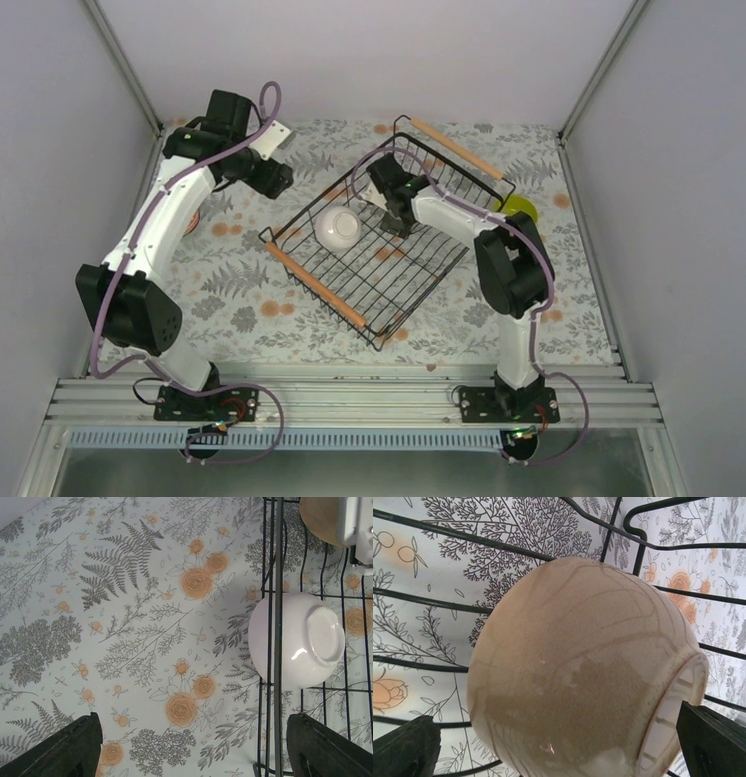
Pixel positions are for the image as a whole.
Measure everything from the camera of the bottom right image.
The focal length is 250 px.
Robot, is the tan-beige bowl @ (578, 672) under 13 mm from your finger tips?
no
